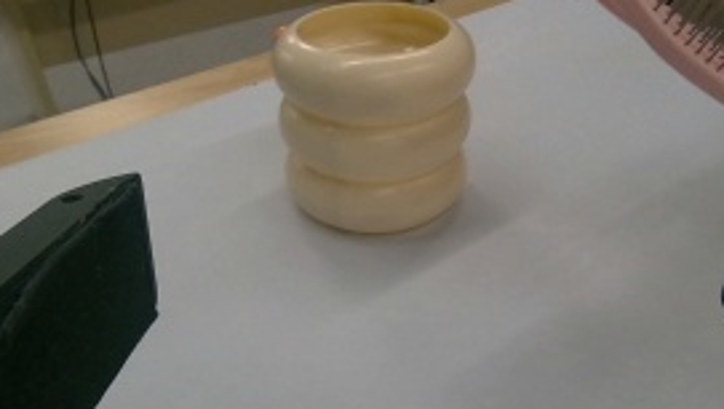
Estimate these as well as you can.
Could you check which is nearer to the camera, point (25, 276) or the cup seen at (375, 113)? Point (25, 276)
Is point (460, 159) set back farther from the camera than point (329, 319)? Write 1 for yes and 0 for no. 1
34 centimeters — is point (679, 308) closer than that to the camera? Write 1 for yes and 0 for no. 1
